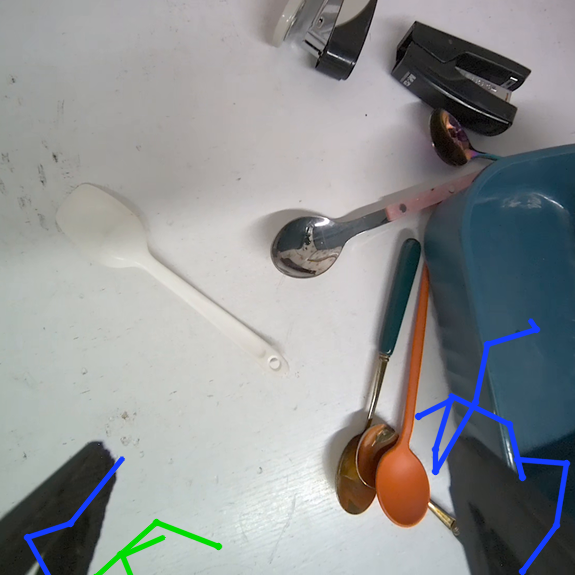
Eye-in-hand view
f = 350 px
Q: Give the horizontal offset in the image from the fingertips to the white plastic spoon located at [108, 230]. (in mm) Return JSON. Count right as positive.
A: {"right_mm": -120}
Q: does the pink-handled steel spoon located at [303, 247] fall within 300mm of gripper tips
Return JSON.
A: {"answer": true}
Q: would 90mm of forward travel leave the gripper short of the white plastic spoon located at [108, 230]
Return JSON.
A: {"answer": true}
